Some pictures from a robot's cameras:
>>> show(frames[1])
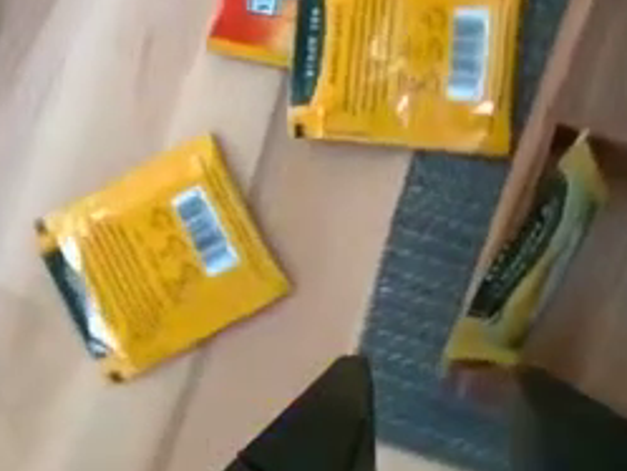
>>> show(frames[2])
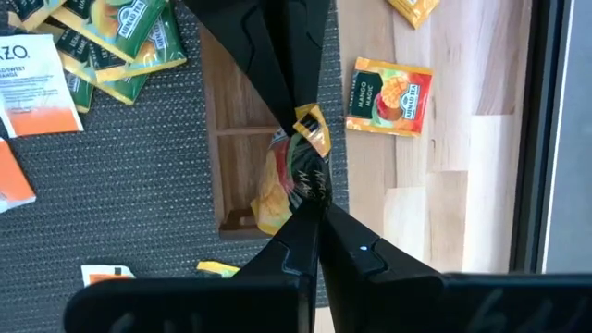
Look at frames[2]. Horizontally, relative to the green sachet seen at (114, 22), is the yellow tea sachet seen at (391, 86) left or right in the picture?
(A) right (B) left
(A)
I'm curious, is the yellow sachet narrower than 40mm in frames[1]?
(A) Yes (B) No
(B)
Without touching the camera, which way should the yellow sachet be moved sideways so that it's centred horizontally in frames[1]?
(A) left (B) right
(B)
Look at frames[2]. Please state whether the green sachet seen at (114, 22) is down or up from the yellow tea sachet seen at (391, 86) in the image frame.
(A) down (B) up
(B)
